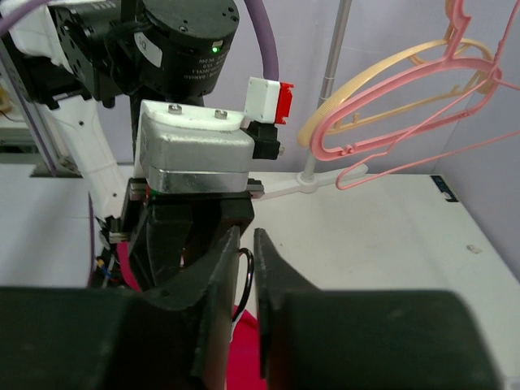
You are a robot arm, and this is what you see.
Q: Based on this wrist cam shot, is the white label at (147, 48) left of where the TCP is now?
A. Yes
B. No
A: A.
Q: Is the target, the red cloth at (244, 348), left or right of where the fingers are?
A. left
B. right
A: A.
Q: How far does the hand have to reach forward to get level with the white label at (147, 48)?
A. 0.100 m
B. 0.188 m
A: A.
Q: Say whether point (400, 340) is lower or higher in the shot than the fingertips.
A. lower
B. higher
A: A.
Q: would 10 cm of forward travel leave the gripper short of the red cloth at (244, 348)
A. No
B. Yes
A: A.
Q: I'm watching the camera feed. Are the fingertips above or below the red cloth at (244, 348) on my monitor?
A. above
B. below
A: A.
